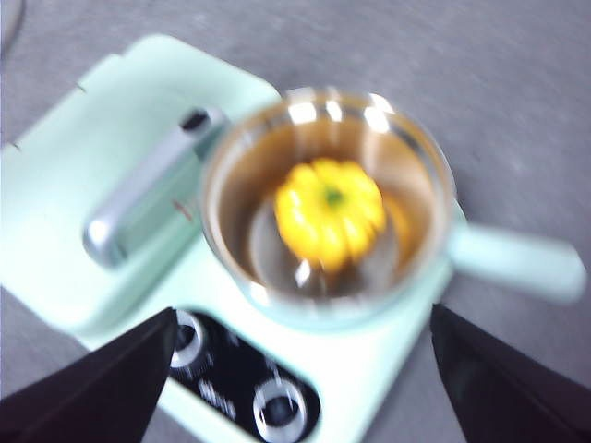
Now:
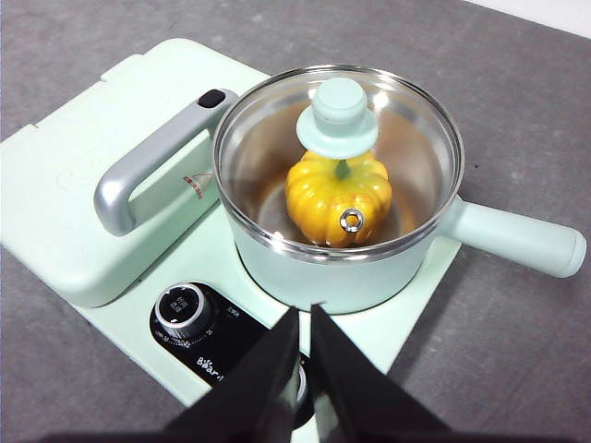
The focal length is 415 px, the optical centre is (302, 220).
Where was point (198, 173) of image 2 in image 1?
[186, 196]
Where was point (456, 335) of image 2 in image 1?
hidden
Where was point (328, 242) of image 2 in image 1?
[322, 267]
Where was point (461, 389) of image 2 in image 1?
hidden
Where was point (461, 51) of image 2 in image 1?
[463, 21]
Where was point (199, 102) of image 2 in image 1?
[181, 125]
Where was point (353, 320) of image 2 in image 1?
[349, 344]
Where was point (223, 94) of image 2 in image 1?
[208, 115]
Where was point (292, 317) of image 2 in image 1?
on the gripper
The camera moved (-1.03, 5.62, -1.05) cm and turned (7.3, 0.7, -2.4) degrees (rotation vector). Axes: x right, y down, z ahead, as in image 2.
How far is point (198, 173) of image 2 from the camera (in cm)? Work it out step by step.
Same point in image 1: (186, 196)
Lens distortion: small
Without the rotation = (186, 196) rotated by (-7.3, -0.7, 2.4) degrees = (181, 244)
Parallax in y = 244 - 173 = 71 px
Pixels from centre = 244 - 220 = 24 px
Depth = (focal length * move down - pixels from centre * move ahead) / parallax = (415 * 5.62 - 24 * (-1.05)) / 71 = (2332.3 - (-25.2)) / 71 = 2357.5 / 71 = 33.2 cm
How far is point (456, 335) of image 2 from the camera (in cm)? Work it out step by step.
Same point in image 1: hidden, so can't triangulate
Estimated depth ≈ 34.5 cm
